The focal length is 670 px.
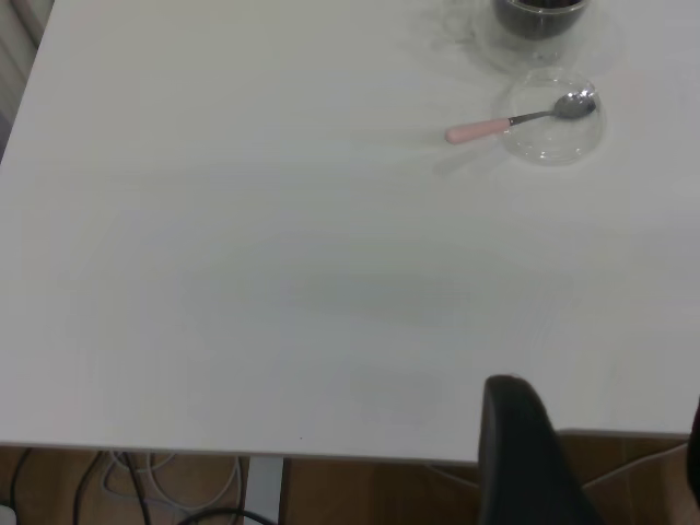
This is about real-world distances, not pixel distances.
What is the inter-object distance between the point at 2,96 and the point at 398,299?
0.455m

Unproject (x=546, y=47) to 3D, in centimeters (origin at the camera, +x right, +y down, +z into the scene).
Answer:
(16.3, -19.2, 58.2)

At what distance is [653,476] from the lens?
122.3 centimetres

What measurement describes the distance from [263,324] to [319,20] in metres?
0.294

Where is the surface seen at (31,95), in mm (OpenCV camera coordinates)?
(-283, -152, 587)

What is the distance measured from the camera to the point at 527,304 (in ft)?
1.600

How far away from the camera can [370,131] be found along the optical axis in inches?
21.96

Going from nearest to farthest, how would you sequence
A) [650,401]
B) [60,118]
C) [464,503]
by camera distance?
[650,401] → [60,118] → [464,503]

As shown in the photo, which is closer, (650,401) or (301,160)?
(650,401)

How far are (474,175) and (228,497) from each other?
36.28 inches

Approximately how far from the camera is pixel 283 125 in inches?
22.18

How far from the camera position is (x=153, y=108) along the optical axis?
1.887 ft

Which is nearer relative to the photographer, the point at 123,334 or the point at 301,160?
the point at 123,334

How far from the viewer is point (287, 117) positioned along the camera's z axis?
0.567m

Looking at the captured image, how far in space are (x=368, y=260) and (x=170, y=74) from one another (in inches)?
9.89

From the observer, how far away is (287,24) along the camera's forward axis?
0.609 metres

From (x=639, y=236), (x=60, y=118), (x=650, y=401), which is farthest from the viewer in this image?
(x=60, y=118)

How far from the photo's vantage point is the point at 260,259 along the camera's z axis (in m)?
0.512

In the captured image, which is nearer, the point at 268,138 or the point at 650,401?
the point at 650,401

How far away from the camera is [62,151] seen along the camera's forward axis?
1.839 ft

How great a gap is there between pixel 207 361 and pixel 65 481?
0.958 metres

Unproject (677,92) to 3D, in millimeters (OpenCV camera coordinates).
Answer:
(265, -148, 560)

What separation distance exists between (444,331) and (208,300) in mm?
176
